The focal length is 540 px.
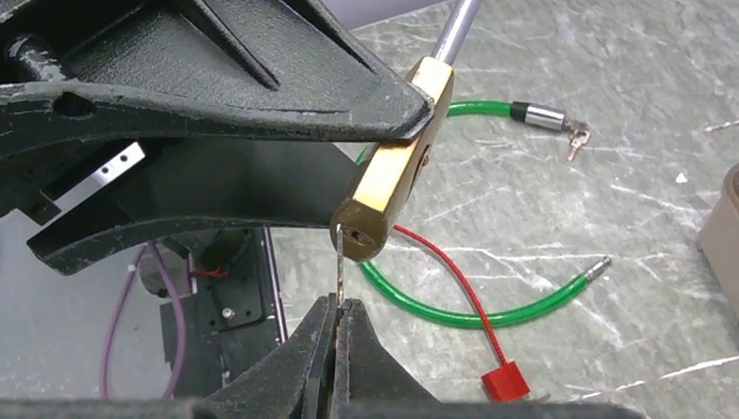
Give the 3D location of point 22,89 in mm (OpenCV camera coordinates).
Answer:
(-77, -26, 118)

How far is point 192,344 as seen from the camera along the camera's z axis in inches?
21.89

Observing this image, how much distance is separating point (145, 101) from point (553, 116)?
53.5 cm

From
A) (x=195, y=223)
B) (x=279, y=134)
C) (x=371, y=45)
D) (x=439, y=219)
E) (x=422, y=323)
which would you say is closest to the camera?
(x=279, y=134)

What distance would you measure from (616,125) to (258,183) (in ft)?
1.69

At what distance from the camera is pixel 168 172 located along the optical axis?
0.19 m

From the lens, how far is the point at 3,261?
0.64 metres

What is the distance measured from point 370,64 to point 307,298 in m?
0.45

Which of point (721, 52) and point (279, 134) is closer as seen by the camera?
point (279, 134)

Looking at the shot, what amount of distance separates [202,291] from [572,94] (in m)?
0.47

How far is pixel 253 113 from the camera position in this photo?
0.13 metres

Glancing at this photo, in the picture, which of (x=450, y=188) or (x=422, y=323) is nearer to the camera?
(x=422, y=323)

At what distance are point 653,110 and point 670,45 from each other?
0.09 m

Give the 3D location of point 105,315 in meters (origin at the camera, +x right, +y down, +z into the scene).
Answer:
(-0.296, 0.119, 0.588)

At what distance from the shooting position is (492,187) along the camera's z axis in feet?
1.92

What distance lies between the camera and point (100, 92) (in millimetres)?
123

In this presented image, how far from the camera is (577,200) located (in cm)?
56.2

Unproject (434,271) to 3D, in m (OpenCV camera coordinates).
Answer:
(0.067, 0.064, 0.554)

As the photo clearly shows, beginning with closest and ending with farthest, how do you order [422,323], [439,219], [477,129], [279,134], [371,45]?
[279,134] → [422,323] → [439,219] → [477,129] → [371,45]

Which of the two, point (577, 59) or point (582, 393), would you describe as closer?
point (582, 393)

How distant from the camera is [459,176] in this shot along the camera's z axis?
0.60 m

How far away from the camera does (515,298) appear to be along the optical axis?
1.733ft

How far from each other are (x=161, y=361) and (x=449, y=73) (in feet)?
1.69
